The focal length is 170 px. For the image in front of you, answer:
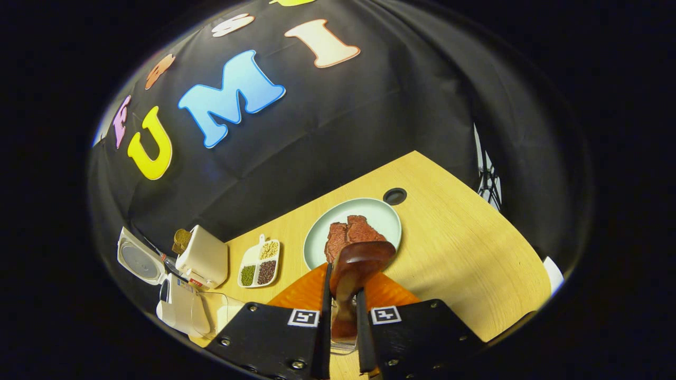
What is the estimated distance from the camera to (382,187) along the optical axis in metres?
0.427

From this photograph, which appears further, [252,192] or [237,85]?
[252,192]

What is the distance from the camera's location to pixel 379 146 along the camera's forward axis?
553 mm

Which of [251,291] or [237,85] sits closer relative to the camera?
[251,291]

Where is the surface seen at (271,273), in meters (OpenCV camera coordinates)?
(-0.155, 0.210, 0.332)

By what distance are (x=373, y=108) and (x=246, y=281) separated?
0.684m

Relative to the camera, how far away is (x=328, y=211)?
40.0cm

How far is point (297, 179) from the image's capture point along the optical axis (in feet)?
1.950

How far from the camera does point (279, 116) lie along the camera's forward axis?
47.5 centimetres

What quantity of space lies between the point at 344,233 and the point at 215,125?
0.585 metres

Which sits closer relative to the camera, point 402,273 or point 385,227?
point 402,273

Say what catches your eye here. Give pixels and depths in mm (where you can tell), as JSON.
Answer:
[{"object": "wooden spoon", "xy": [363, 258], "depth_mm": 75}, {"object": "table", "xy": [464, 248], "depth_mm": 199}, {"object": "pale green plate", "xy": [381, 216], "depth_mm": 330}, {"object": "cooker", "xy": [180, 306]}]

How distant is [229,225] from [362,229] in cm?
62.4

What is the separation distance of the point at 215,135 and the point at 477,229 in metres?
0.776

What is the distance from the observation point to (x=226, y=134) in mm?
467

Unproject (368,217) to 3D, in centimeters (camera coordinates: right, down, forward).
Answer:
(6.2, 5.7, 34.8)

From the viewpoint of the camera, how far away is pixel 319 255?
0.324 metres

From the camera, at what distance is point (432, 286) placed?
0.183 metres
